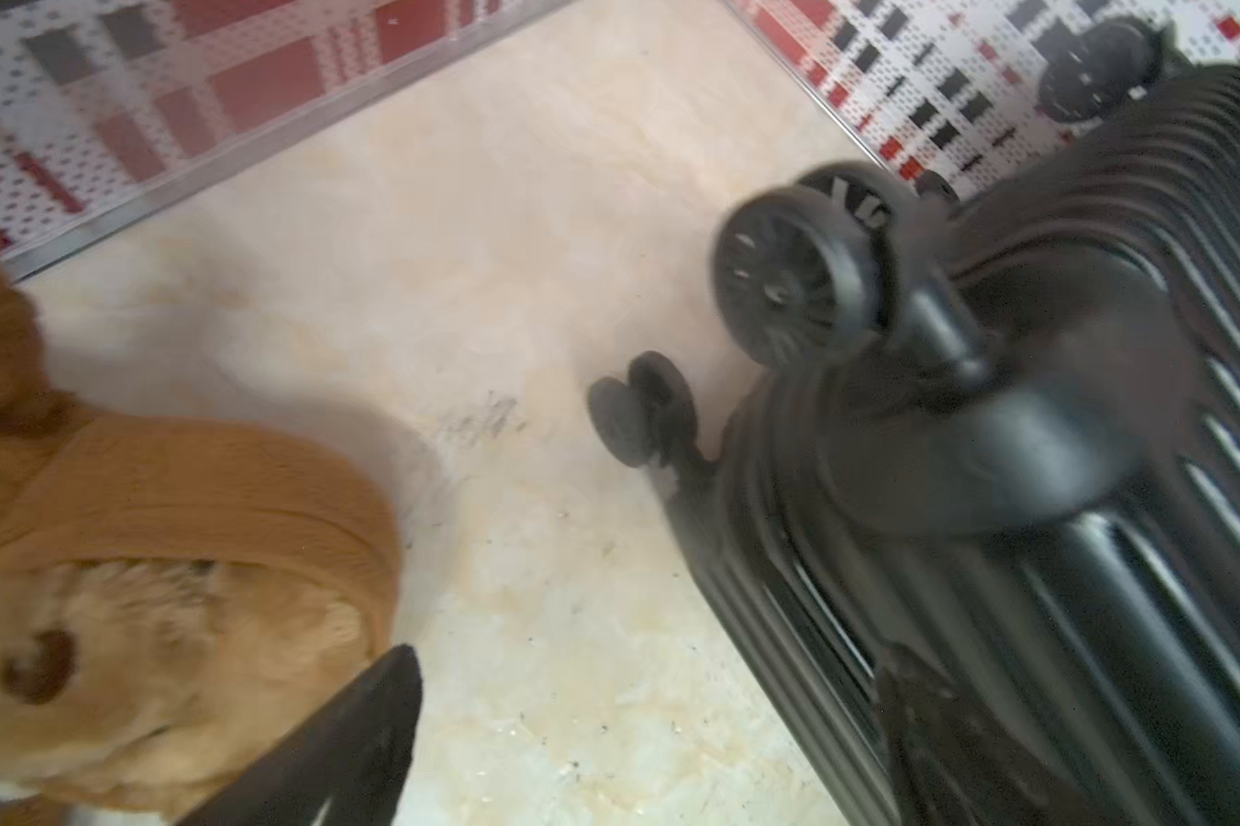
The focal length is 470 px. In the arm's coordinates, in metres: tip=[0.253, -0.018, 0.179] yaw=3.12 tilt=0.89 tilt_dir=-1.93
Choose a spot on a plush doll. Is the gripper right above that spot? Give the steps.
Plush doll: at (185, 572)
Where the gripper would land: (520, 620)
Gap right in the image: about -0.108 m
Gap up in the image: about 0.019 m
Image right, in the arm's axes = (cos(yaw), sin(yaw)) = (cos(3.12), sin(3.12)) = (-1.000, 0.022)
Image up, in the arm's axes = (-sin(yaw), cos(yaw)) = (-0.022, -1.000)
Move = gap right * image right + gap up * image up = -0.108 * (-1.000, 0.022) + 0.019 * (-0.022, -1.000) = (0.108, -0.021) m
Target = tip + move = (0.253, -0.018) + (0.108, -0.021) = (0.361, -0.039) m
Distance to move = sqrt(0.108^2 + (-0.021)^2) = 0.110 m
Lined up (within 0.02 m)? 0.110 >= 0.02, so no
